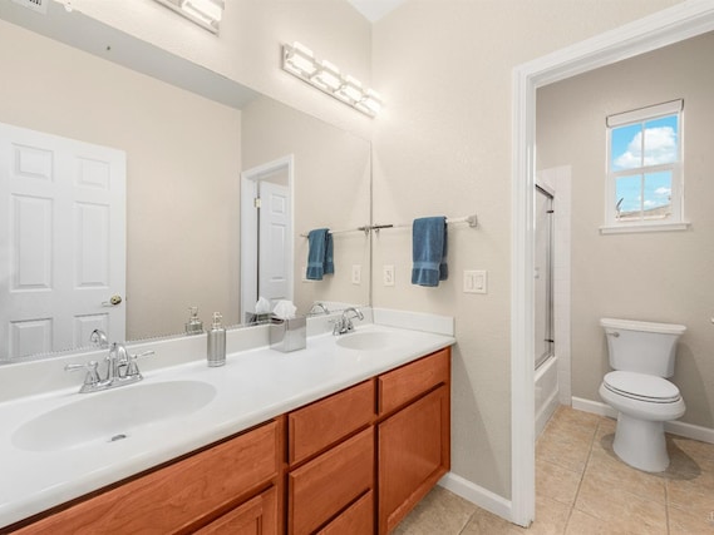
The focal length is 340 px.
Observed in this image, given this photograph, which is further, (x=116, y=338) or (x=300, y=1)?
(x=300, y=1)

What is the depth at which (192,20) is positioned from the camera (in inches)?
52.9

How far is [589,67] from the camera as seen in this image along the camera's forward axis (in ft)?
4.76

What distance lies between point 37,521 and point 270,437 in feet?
1.50

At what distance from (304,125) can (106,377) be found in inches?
55.9

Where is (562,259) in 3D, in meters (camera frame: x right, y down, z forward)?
(1.64, -0.06, 2.76)

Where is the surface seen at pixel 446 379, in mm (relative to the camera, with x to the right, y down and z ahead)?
(445, 559, 1722)

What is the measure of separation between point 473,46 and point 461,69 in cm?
11

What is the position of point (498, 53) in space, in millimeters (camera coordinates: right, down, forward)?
(665, -1007, 1620)

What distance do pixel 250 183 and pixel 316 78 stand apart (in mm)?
742

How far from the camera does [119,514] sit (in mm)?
651

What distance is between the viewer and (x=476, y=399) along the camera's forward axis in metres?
1.69

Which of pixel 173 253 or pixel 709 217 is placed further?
pixel 709 217

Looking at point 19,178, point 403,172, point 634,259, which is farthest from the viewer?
point 634,259

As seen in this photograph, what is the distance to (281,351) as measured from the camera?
1.45 metres

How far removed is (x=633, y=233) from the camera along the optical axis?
2486 millimetres

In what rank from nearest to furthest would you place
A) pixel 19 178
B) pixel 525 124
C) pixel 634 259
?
pixel 19 178
pixel 525 124
pixel 634 259

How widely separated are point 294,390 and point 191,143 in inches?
41.1

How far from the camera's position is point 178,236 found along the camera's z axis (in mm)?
1323

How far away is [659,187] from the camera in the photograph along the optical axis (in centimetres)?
248

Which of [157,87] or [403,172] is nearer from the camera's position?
[157,87]

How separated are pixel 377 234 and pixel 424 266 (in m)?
0.47

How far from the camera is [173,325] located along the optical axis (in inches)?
50.6
